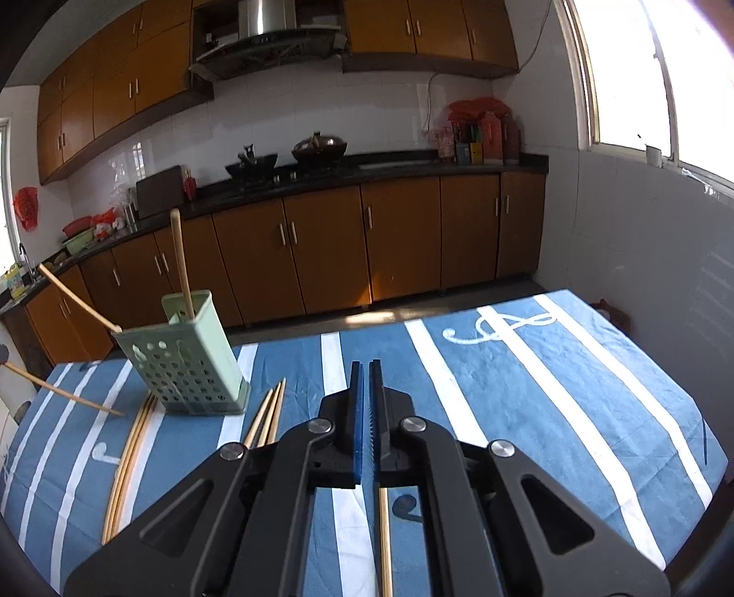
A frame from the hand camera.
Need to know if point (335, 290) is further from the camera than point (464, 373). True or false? true
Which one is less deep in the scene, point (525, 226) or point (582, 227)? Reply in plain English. Of the two, point (525, 226) and point (582, 227), the one nearest the camera is point (582, 227).
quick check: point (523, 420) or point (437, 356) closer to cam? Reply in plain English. Comparing how far point (523, 420) and point (437, 356) are from the camera, the nearer is point (523, 420).
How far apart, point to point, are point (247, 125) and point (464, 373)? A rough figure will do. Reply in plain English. A string stretched from point (247, 125) to point (464, 373) would measure 1918 mm.
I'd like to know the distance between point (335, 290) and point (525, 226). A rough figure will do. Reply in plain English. Between point (335, 290) and point (525, 226), the distance is 1221 mm.
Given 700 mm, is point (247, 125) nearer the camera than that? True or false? false
